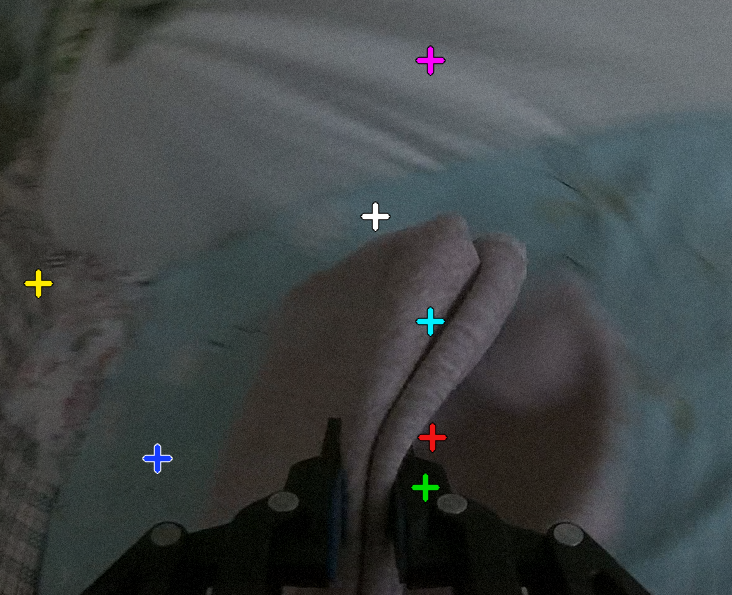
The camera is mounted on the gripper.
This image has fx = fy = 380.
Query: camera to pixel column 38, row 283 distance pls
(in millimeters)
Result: 598mm
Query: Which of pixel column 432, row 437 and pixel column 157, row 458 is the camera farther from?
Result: pixel column 157, row 458
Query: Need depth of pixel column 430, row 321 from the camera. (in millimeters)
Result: 114mm
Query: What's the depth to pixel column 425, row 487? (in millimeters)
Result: 83mm
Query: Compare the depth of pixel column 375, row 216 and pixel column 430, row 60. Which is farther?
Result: pixel column 375, row 216
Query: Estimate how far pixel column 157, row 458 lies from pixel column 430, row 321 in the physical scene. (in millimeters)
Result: 370mm
